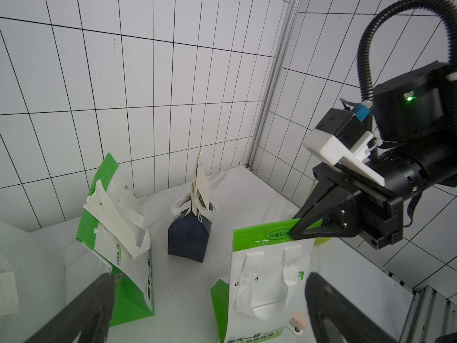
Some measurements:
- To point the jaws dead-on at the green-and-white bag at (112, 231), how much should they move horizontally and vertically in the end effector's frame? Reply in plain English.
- To center the green-and-white bag at (112, 231) on the tool axis, the gripper moves 14.9 cm left and 13.3 cm down.
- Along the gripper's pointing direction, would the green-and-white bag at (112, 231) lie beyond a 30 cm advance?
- No
